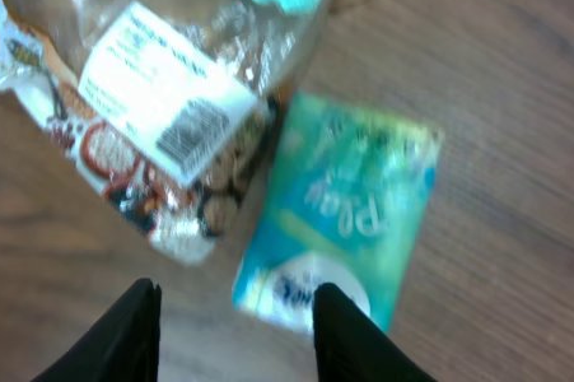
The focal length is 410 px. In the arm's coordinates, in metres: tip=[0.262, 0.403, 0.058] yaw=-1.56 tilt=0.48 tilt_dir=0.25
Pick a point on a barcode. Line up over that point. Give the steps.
Barcode: at (196, 129)
Going straight down, the gripper lands at: (262, 264)
Error right in the picture ≈ -0.021 m
Error up in the picture ≈ 0.042 m
Picture right, in the arm's axes = (cos(yaw), sin(yaw)) = (cos(-1.56), sin(-1.56)) = (0.011, -1.000)
Picture up, in the arm's axes = (-sin(yaw), cos(yaw)) = (1.000, 0.011)
Move = error right · picture right + error up · picture up = -0.021 · (0.011, -1.000) + 0.042 · (1.000, 0.011) = (0.042, 0.021) m
Target = tip + move = (0.262, 0.403) + (0.042, 0.021) = (0.304, 0.424) m
Length of the move = √(0.042² + 0.021²) = 0.047 m
Lined up to begin with (within 0.02 m)? 0.047 ≥ 0.02, so no
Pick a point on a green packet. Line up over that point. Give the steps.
Green packet: at (351, 178)
Going straight down, the gripper lands at: (262, 264)
Error right in the picture ≈ 0.028 m
Error up in the picture ≈ 0.027 m
Picture right, in the arm's axes = (cos(yaw), sin(yaw)) = (cos(-1.56), sin(-1.56)) = (0.011, -1.000)
Picture up, in the arm's axes = (-sin(yaw), cos(yaw)) = (1.000, 0.011)
Move = error right · picture right + error up · picture up = 0.028 · (0.011, -1.000) + 0.027 · (1.000, 0.011) = (0.027, -0.028) m
Target = tip + move = (0.262, 0.403) + (0.027, -0.028) = (0.289, 0.375) m
Length of the move = √(0.027² + (-0.028)²) = 0.039 m
Lined up to begin with (within 0.02 m)? 0.039 ≥ 0.02, so no
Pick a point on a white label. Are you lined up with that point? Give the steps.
White label: at (159, 89)
Going straight down, the gripper lands at: (262, 264)
Error right in the picture ≈ -0.031 m
Error up in the picture ≈ 0.054 m
Picture right, in the arm's axes = (cos(yaw), sin(yaw)) = (cos(-1.56), sin(-1.56)) = (0.011, -1.000)
Picture up, in the arm's axes = (-sin(yaw), cos(yaw)) = (1.000, 0.011)
Move = error right · picture right + error up · picture up = -0.031 · (0.011, -1.000) + 0.054 · (1.000, 0.011) = (0.054, 0.032) m
Target = tip + move = (0.262, 0.403) + (0.054, 0.032) = (0.316, 0.435) m
Length of the move = √(0.054² + 0.032²) = 0.063 m
Lined up (within 0.02 m)? 0.063 ≥ 0.02, so no
